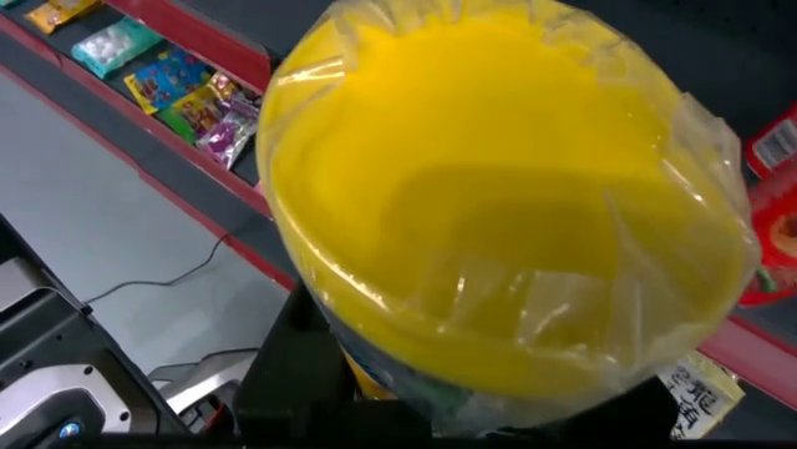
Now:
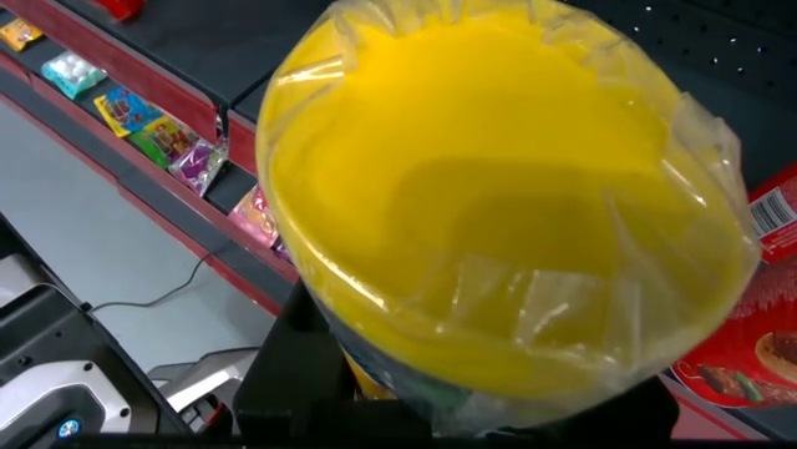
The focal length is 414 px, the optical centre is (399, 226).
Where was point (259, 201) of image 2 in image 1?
hidden
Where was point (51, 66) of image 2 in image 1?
[81, 48]
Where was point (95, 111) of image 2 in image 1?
[124, 89]
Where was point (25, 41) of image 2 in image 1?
[55, 24]
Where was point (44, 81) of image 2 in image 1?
[74, 62]
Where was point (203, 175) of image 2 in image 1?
[230, 149]
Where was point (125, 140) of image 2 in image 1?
[153, 117]
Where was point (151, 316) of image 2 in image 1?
[170, 295]
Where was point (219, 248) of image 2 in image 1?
[239, 228]
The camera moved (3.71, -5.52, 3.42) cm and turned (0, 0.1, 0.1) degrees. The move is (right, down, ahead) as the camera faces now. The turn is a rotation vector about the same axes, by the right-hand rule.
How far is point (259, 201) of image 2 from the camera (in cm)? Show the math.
Match in image 1: hidden, so can't triangulate
Estimated depth ≈ 78.5 cm
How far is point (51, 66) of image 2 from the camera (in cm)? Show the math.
Match in image 1: (81, 48)
Lens distortion: small
Without the rotation = (81, 48) rotated by (0, -0.1, -0.1) degrees = (80, 48)
Disparity in x = 80 − 51 = 29 px
Pixels from centre = 80 − 399 = -319 px
Depth = (focal length × move right − pixels from centre × move ahead) / disparity = (414 × 3.71 − (-319) × 3.42) / 29 = (1535.94 − (-1090.98)) / 29 = 2626.92 / 29 = 90.6 cm
